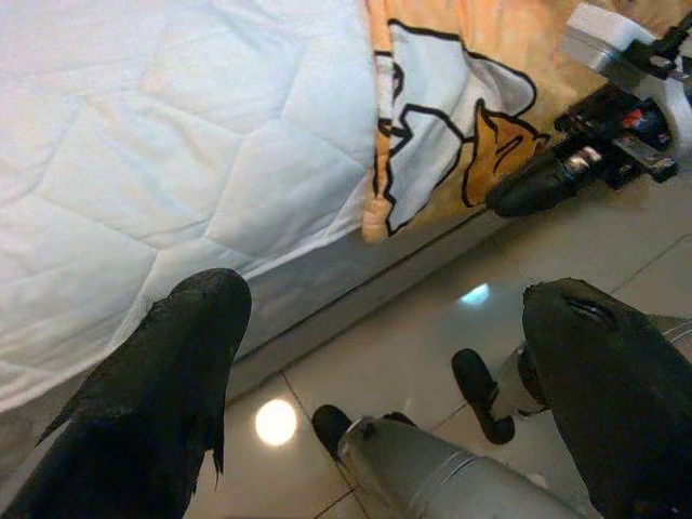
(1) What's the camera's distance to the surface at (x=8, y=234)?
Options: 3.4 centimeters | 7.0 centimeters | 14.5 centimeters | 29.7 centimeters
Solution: 29.7 centimeters
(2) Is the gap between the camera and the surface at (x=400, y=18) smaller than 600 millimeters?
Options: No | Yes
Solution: Yes
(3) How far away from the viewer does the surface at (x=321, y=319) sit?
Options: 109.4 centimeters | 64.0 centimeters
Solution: 64.0 centimeters
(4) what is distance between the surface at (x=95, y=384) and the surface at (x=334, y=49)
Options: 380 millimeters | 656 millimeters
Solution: 380 millimeters
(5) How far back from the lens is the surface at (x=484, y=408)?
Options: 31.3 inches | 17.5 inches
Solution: 31.3 inches
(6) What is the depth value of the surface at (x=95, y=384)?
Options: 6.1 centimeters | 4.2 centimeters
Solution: 6.1 centimeters
